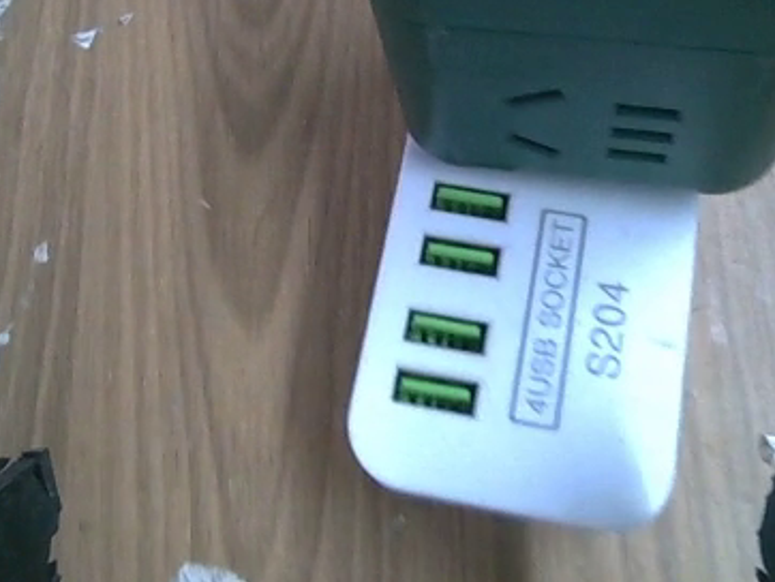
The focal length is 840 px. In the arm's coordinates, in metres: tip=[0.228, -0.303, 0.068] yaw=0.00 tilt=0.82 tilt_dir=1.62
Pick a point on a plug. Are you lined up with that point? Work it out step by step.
Plug: pixel (519, 390)
Going straight down, the gripper lands at: (416, 511)
Offset right in the image ≈ 0.016 m
Offset up in the image ≈ 0.017 m
Image right, in the arm's axes = (cos(yaw), sin(yaw)) = (cos(0.00), sin(0.00)) = (1.000, 0.000)
Image up, in the arm's axes = (-sin(yaw), cos(yaw)) = (0.000, 1.000)
Move = offset right × image right + offset up × image up = 0.016 × (1.000, 0.000) + 0.017 × (0.000, 1.000) = (0.016, 0.017) m
Target = tip + move = (0.228, -0.303) + (0.016, 0.017) = (0.244, -0.286) m
Length of the move = √(0.016² + 0.017²) = 0.023 m
Lined up (within 0.02 m)? 0.023 ≥ 0.02, so no
